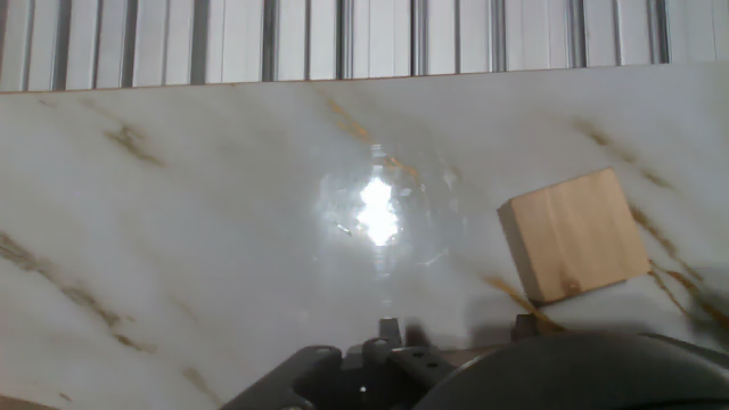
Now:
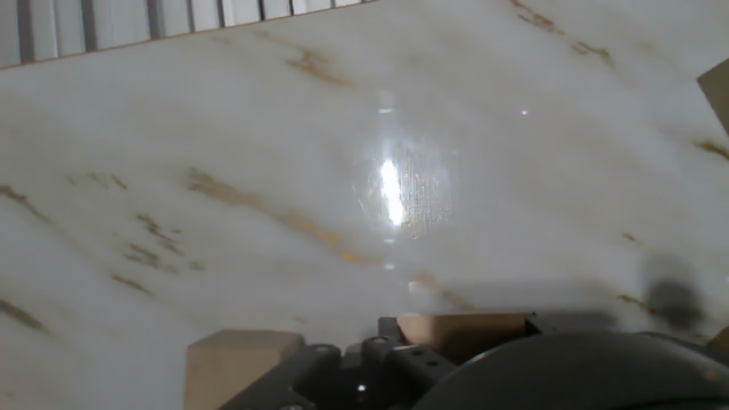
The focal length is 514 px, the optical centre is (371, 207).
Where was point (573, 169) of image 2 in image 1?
[362, 284]
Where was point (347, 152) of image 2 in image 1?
[147, 233]
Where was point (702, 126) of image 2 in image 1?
[495, 260]
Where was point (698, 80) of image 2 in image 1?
[498, 212]
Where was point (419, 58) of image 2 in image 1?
[233, 149]
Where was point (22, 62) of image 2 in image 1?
out of view
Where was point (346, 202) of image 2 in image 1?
[136, 284]
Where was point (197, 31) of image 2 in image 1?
[29, 90]
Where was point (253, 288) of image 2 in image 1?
[31, 359]
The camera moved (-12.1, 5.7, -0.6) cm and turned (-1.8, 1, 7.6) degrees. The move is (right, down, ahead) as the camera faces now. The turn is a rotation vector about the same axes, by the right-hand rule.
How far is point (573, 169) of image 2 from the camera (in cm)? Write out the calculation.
Match in image 1: (362, 284)
Lens distortion: small
Corrected for the turn = (362, 284) rotated by (1.8, -1, -7.6) degrees = (362, 269)
Disparity in x = 362 - 573 = -211 px
Pixels from centre = 362 - 371 = -9 px
Depth = (focal length * move right - pixels from centre * move ahead) / disparity = (514 * (-12.1) - (-9) * (-0.6)) / (-211) = (-6219.4 - 5.4) / (-211) = -6224.8 / (-211) = 29.5 cm
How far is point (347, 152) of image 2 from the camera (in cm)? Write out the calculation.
Match in image 1: (147, 233)
Lens distortion: small
Corrected for the turn = (147, 233) rotated by (1.8, -1, -7.6) degrees = (141, 247)
Disparity in x = 141 - 347 = -206 px
Pixels from centre = 141 - 371 = -230 px
Depth = (focal length * move right - pixels from centre * move ahead) / disparity = (514 * (-12.1) - (-230) * (-0.6)) / (-206) = (-6219.4 - 138) / (-206) = -6357.4 / (-206) = 30.9 cm
